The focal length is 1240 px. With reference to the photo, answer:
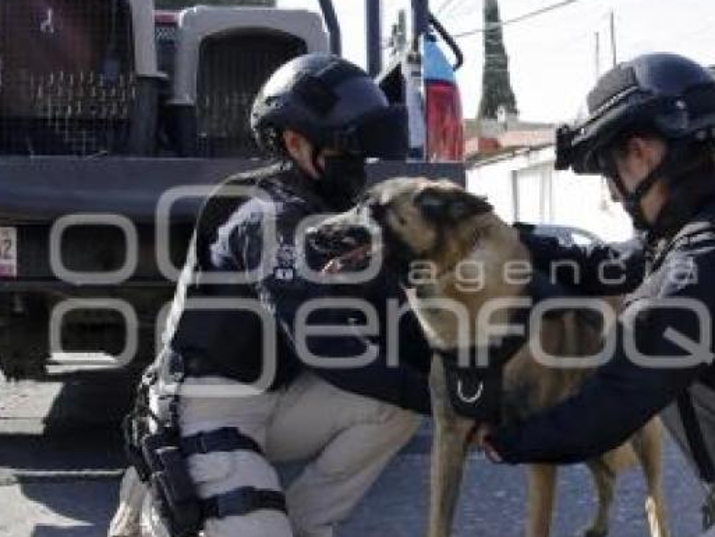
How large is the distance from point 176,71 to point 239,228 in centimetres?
263

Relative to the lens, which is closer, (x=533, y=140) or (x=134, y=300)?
(x=134, y=300)

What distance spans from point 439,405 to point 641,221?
0.78 meters

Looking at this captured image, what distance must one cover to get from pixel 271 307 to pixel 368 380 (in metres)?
0.35

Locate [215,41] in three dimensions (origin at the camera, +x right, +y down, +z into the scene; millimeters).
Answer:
(-709, -1137, 6283)

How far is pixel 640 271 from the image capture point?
12.1ft

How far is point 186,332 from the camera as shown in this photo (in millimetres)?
3814

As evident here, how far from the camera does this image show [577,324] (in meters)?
3.49

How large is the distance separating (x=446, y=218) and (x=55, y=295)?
213cm

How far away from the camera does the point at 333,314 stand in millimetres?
3639

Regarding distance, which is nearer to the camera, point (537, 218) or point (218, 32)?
point (218, 32)

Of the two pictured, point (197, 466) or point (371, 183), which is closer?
point (197, 466)

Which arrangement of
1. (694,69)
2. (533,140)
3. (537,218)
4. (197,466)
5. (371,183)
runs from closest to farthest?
(694,69)
(197,466)
(371,183)
(537,218)
(533,140)

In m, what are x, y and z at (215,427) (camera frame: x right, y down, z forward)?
(-0.42, 0.48, 3.74)

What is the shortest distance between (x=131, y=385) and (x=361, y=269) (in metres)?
5.35

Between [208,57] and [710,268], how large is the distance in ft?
13.2

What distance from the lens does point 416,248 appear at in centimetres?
328

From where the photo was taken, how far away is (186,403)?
3.77 m

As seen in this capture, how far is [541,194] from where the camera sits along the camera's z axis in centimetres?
3265

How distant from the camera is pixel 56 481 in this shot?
17.4ft

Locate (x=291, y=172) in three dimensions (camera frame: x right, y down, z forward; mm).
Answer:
(-205, -302, 3924)

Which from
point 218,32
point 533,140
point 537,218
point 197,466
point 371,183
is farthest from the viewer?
point 533,140

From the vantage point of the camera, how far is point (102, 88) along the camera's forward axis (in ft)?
20.2
